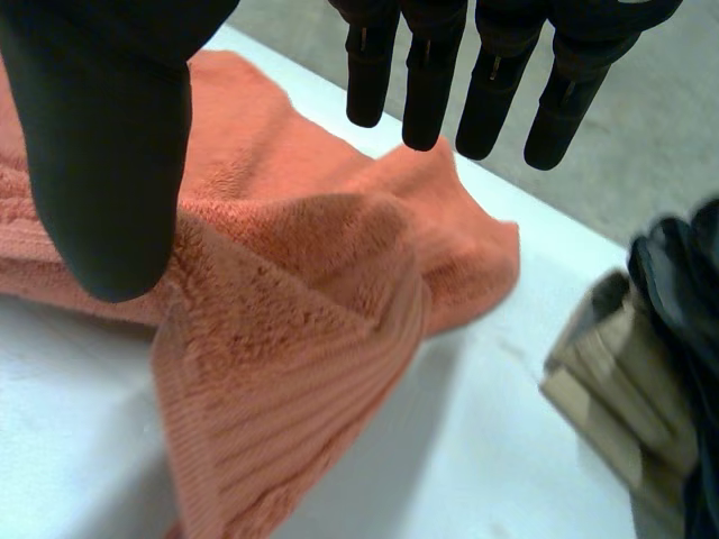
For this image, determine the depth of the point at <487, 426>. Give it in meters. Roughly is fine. 0.20 meters
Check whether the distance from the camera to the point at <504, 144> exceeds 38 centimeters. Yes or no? Yes
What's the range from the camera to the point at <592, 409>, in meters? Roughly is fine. 0.22 meters
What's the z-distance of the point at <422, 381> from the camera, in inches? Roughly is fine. 8 inches
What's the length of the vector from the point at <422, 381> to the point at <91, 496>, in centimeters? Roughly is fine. 14 centimeters
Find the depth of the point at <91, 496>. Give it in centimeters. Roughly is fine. 12 centimeters
